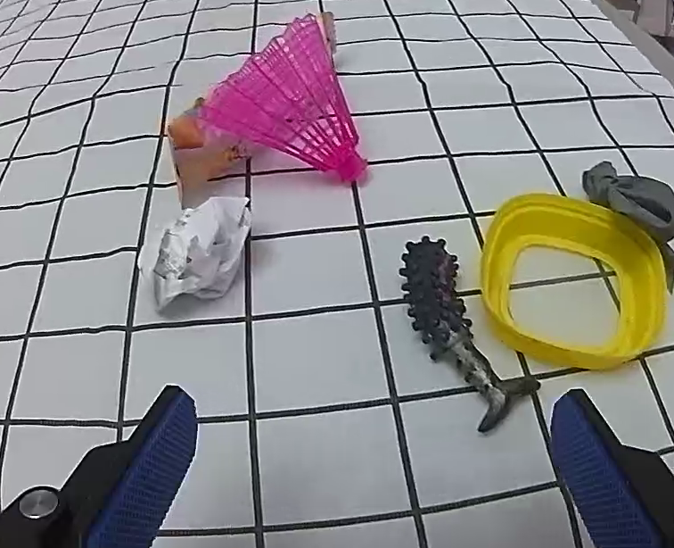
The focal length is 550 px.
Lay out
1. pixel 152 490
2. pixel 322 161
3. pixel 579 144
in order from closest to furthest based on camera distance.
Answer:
1. pixel 152 490
2. pixel 322 161
3. pixel 579 144

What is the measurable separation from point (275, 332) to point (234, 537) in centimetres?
7.5

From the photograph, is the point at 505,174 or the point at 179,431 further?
the point at 505,174

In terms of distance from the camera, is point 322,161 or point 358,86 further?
point 358,86

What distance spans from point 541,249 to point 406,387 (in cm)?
8.4

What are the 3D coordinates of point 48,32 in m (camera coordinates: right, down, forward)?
(-0.237, -0.190, 0.366)

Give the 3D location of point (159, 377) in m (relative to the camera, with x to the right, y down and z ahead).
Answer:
(-0.063, 0.037, 0.184)

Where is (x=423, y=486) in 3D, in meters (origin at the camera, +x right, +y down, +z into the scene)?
(0.026, 0.065, 0.158)

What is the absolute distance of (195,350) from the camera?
0.191 metres

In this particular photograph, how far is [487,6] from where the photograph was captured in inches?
13.97

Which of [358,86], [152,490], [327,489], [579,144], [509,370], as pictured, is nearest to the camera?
[152,490]

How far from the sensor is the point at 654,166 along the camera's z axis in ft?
0.802

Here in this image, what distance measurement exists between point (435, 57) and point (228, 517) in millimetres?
270

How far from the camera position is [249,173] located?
0.809 ft

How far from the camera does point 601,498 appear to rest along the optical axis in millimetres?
84

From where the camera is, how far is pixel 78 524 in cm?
7.2

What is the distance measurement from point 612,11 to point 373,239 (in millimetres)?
322

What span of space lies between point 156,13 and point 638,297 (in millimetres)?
373

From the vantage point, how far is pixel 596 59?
0.309 m

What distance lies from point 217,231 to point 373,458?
3.77 inches

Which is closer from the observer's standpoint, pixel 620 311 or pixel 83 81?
pixel 620 311

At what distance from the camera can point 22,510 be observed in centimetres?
7.0

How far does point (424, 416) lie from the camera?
0.172 meters
